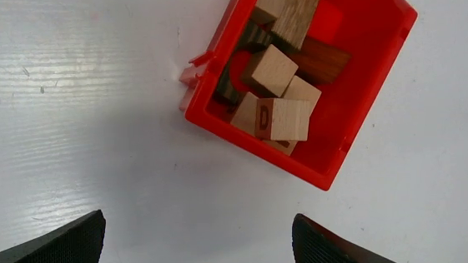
Q: How wide do my fingers need to spread to hold the brown block at pixel 270,71?
A: approx. 3.6 centimetres
Q: How far off is the brown block at pixel 270,71 from whoever took this picture?
A: approx. 25.1 centimetres
